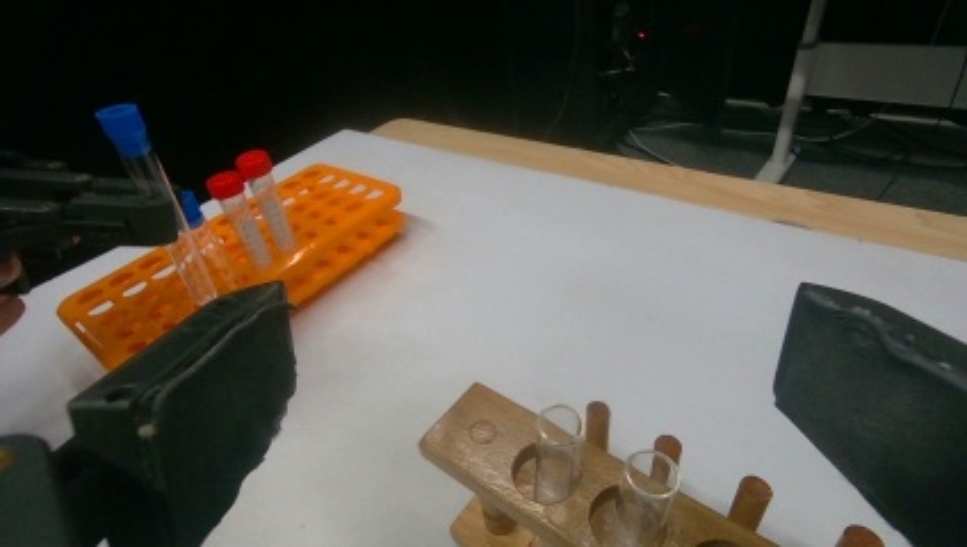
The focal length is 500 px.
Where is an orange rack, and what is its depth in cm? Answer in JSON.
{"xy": [135, 301], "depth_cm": 34.7}
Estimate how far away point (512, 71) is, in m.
1.619
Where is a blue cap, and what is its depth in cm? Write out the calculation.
Position in the image: (122, 124)
Edges: (113, 105), (138, 156)
Apparent size = sqrt((138 - 113)^2 + (156 - 105)^2) = 57 px
Physical size ≈ 2.4 cm
Distance from the camera = focal length * physical size / apparent size = 500 * 2.4 / 57 = 21.1 cm
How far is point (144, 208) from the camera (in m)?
0.233
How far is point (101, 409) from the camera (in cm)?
5.3
